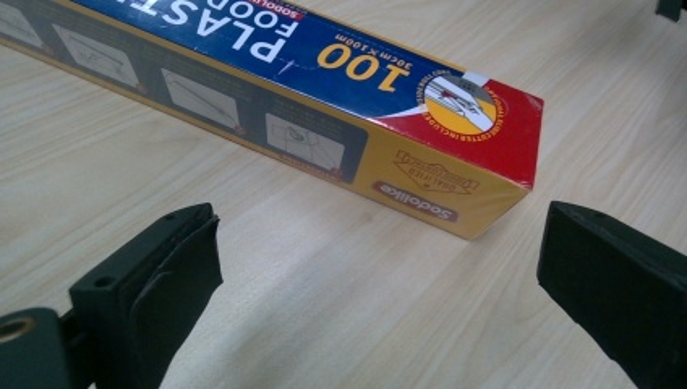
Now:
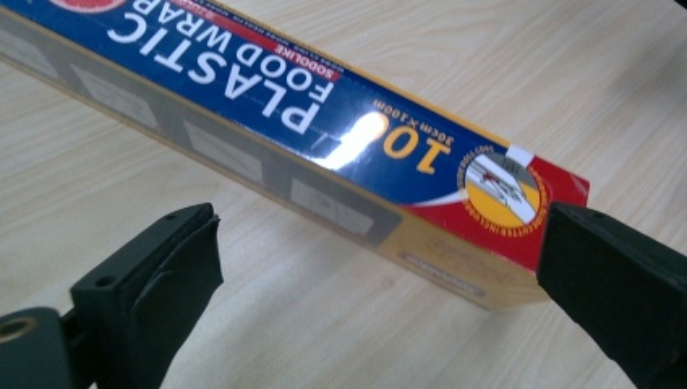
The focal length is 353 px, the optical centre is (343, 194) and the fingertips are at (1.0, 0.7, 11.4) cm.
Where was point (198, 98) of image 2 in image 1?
[172, 36]
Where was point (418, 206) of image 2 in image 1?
[381, 118]
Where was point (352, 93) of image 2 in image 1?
[315, 29]
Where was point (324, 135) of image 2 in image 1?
[290, 63]
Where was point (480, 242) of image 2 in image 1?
[441, 147]
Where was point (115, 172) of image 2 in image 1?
[99, 130]
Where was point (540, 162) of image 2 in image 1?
[495, 84]
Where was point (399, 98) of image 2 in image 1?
[359, 33]
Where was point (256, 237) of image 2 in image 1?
[236, 181]
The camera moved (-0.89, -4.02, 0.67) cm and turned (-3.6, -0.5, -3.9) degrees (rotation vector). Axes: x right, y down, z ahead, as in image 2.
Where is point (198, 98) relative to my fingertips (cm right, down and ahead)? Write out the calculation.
Same point in image 1: (172, 36)
Lens distortion: small
With the camera's turn undone = (172, 36) rotated by (3.6, 0.5, 3.9) degrees = (183, -2)
Shift in y = -2 - 98 = -100 px
Pixels from centre = -2 - 194 = -196 px
Depth = (focal length × move down - pixels from centre × move ahead) / shift = (353 × (-4.02) - (-196) × 0.67) / (-100) = (-1419.06 - (-131.32)) / (-100) = -1287.74 / (-100) = 12.9 cm
Right of the camera = (x - centre x) × depth / focal length = (198 - 343) × 12.9 / 353 = -5.3 cm
Down from the camera = (y - centre y) × depth / focal length = (98 - 194) × 12.9 / 353 = -3.5 cm
From the fingertips = (right, down, depth) - fingertips = (-5.3, -3.5, 12.9) - (1.0, 0.7, 11.4) = (-6.3, -4.2, 1.5) cm
Between the fingers? no
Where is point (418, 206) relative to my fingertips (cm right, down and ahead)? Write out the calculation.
Same point in image 1: (381, 118)
Lens distortion: small
With the camera's turn undone = (381, 118) rotated by (3.6, 0.5, 3.9) degrees = (391, 97)
Shift in y = 97 - 206 = -109 px
Pixels from centre = 97 - 194 = -97 px
Depth = (focal length × move down - pixels from centre × move ahead) / shift = (353 × (-4.02) - (-97) × 0.67) / (-109) = (-1419.06 - (-64.99)) / (-109) = -1354.07 / (-109) = 12.4 cm
Right of the camera = (x - centre x) × depth / focal length = (418 - 343) × 12.4 / 353 = 2.6 cm
Down from the camera = (y - centre y) × depth / focal length = (206 - 194) × 12.4 / 353 = 0.4 cm
From the fingertips = (right, down, depth) - fingertips = (2.6, 0.4, 12.4) - (1.0, 0.7, 11.4) = (1.6, -0.3, 1.0) cm
Between the fingers? maybe
